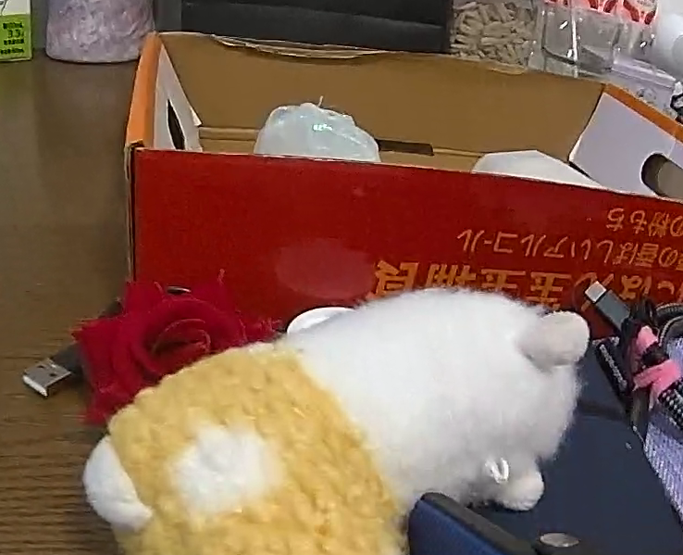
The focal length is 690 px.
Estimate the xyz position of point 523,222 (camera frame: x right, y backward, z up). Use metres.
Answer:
(0.070, -0.257, 0.021)

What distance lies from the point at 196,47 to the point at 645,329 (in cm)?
31.2

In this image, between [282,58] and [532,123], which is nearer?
[282,58]

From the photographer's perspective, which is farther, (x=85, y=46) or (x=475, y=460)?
(x=85, y=46)

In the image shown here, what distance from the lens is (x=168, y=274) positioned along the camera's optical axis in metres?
0.24

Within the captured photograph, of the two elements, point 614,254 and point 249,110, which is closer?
point 614,254

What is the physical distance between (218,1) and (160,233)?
457 millimetres

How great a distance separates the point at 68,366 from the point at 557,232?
0.19m

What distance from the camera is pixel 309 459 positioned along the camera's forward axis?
12.6cm

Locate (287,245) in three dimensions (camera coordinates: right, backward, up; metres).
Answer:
(-0.019, -0.244, 0.011)

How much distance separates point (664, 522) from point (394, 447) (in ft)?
0.30

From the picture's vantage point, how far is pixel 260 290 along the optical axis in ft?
0.83

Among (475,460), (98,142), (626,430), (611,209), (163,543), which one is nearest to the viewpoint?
(163,543)

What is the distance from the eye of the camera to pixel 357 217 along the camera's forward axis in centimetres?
24.3

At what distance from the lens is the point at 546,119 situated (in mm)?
492

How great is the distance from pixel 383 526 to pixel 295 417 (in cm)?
2.7

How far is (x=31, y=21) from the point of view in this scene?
629mm

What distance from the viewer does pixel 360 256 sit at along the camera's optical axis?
252mm

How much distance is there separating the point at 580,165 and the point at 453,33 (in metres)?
0.25

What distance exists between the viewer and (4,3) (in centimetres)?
58.3

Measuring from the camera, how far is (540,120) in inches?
19.35

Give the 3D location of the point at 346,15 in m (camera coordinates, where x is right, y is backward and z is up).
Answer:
(0.013, -0.642, 0.254)

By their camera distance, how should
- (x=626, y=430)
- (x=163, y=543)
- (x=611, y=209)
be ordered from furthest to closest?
(x=611, y=209), (x=626, y=430), (x=163, y=543)
